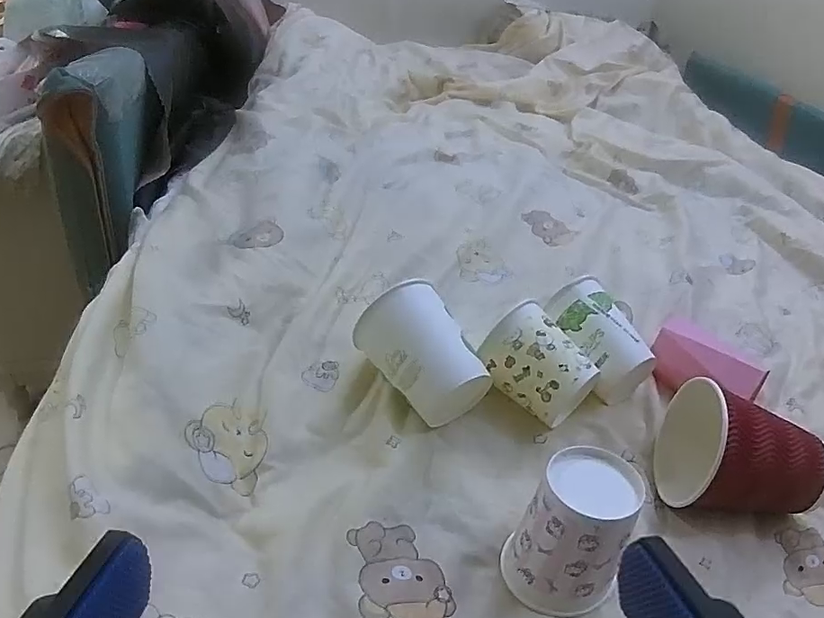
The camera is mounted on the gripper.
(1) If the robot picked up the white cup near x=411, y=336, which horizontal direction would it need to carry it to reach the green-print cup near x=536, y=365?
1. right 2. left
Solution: 1
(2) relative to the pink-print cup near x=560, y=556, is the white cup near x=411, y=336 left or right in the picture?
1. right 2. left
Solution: 2
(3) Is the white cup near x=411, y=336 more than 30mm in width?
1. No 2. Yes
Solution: 2
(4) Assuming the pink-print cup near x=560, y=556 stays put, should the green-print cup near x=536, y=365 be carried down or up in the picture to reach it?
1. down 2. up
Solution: 1
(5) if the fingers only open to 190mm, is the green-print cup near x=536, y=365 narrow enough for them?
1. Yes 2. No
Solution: 1
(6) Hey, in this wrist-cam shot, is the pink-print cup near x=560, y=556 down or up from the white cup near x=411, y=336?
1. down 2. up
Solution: 1
